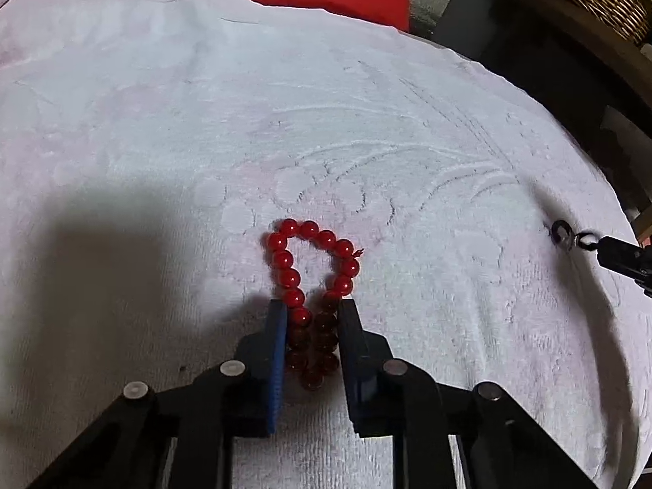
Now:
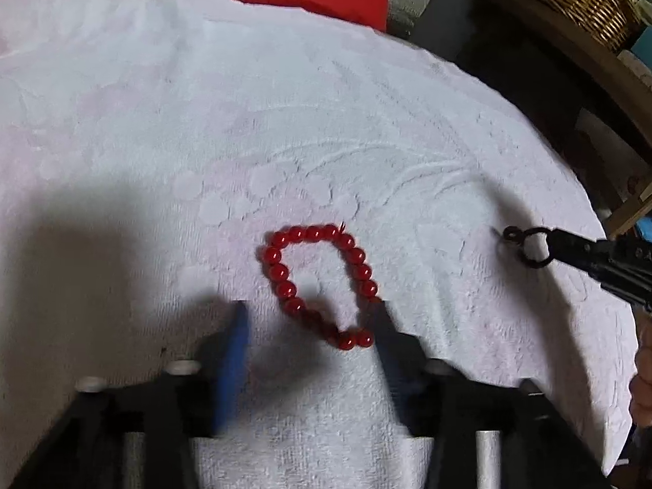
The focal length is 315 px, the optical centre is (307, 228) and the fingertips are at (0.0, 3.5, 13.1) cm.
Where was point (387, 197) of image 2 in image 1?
[422, 201]
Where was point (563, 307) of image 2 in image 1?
[601, 315]
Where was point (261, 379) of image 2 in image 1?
[289, 403]
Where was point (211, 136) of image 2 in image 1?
[235, 139]
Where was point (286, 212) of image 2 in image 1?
[316, 219]
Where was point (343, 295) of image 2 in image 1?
[377, 308]
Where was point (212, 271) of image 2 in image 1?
[236, 284]
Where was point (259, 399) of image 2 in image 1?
[285, 423]
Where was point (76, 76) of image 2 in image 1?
[92, 81]
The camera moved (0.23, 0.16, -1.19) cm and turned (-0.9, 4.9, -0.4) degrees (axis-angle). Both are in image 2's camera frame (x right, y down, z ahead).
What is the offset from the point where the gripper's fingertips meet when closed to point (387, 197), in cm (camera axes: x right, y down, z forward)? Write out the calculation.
Match in image 1: (422, 201)
Lens distortion: small
Corrected for the turn = (422, 201) rotated by (0.9, -4.9, 0.4) degrees = (393, 197)
Shift in x = 393 - 387 = 6 px, too small to triangulate
Depth by eye ≈ 19.5 cm
Right of the camera ≈ 5.1 cm
Down from the camera ≈ -2.0 cm
Offset = (right, down, depth) - fingertips = (5.1, -2.0, 19.5) - (0.0, 3.5, 13.1) = (5.1, -5.5, 6.4) cm
Is that point where the fingertips would close? no
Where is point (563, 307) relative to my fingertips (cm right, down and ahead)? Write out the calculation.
Match in image 1: (601, 315)
Lens distortion: too large to triangulate
Depth by eye ≈ 20.3 cm
Right of the camera ≈ 22.7 cm
Down from the camera ≈ 7.0 cm
Offset = (right, down, depth) - fingertips = (22.7, 7.0, 20.3) - (0.0, 3.5, 13.1) = (22.7, 3.5, 7.2) cm
Is that point where the fingertips would close? no
